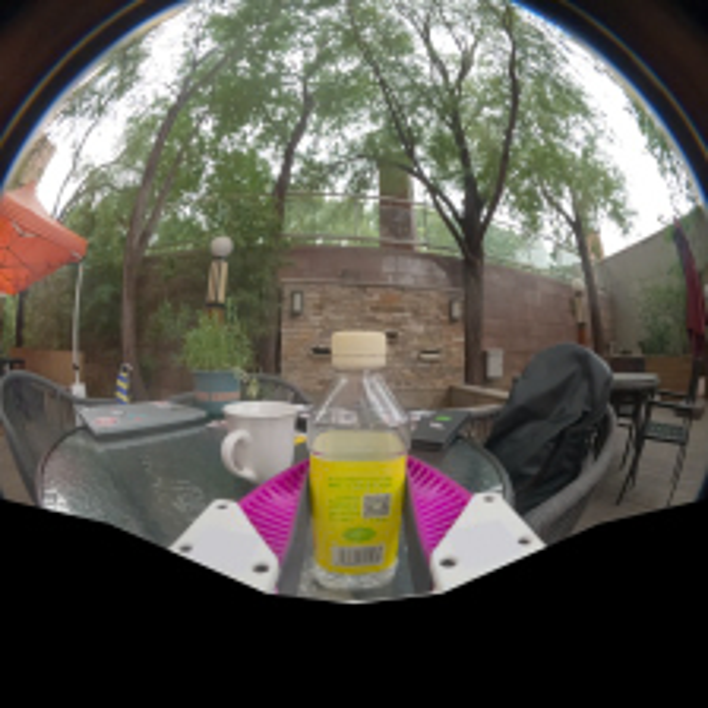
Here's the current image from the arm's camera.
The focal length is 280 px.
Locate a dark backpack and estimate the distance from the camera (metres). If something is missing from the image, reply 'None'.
x=554, y=421, 0.424 m
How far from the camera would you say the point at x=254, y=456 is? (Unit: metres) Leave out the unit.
0.286
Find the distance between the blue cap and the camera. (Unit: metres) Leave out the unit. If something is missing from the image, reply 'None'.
None
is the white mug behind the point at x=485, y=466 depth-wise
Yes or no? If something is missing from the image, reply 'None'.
no
